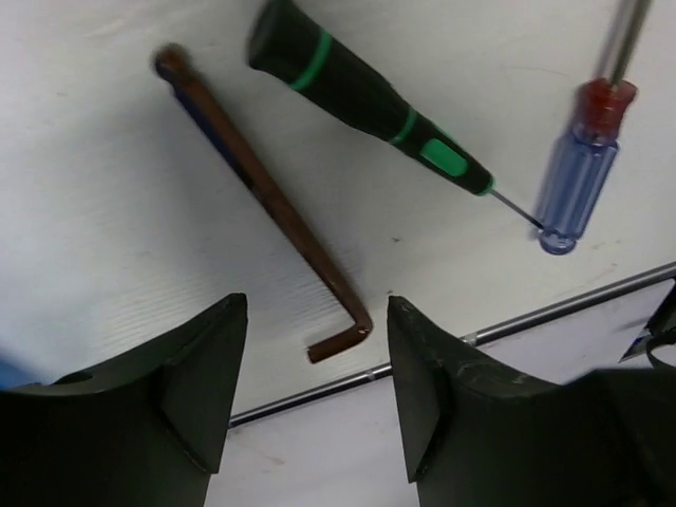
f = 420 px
Please tell me whether the surface at (655, 336) or the thin brown L-shaped hex key at (264, 193) is farther from the camera.

The surface at (655, 336).

Quick one: the surface at (256, 261) or the surface at (32, 226), which is farther out from the camera?

The more distant is the surface at (256, 261).

Compute the depth difference, the surface at (612, 348) minus the surface at (416, 132).

Around 0.181 m, I think.

Need the farther of the surface at (164, 257) and the surface at (492, 242) from the camera.

The surface at (492, 242), I'd say.

Give an estimate of the distance between the thin brown L-shaped hex key at (264, 193) and the surface at (32, 226).

Roughly 0.076 m in a straight line.

